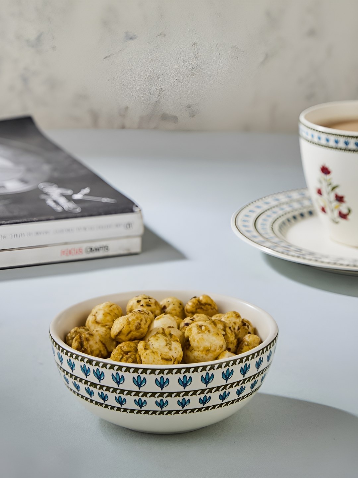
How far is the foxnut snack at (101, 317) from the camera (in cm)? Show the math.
Edge pixels: (88, 316), (121, 315)
Real size ≈ 1.9 cm
Size in the image = √((121 − 88)² + (316 − 315)²) = 33 px
Focal length ≈ 1290 px
Depth = focal length × real size / size in the image = 1290 × 1.9 / 33 = 74.3 cm
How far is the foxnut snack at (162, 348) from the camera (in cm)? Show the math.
Edge pixels: (137, 346), (181, 346)
Real size ≈ 2.3 cm
Size in the image = 181 − 137 = 44 px
Depth = focal length × real size / size in the image = 1290 × 2.3 / 44 = 67.4 cm
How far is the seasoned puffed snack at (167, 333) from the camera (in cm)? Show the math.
Edge pixels: (145, 335), (184, 340)
Real size ≈ 2.1 cm
Size in the image = √((184 − 145)² + (340 − 335)²) = 39 px
Depth = focal length × real size / size in the image = 1290 × 2.1 / 39 = 69.5 cm
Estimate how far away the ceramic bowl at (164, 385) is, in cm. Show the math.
Edge pixels: (49, 335), (276, 344)
Real size ≈ 12.0 cm
Size in the image = √((276 − 49)² + (344 − 335)²) = 227 px
Depth = focal length × real size / size in the image = 1290 × 12.0 / 227 = 68.2 cm
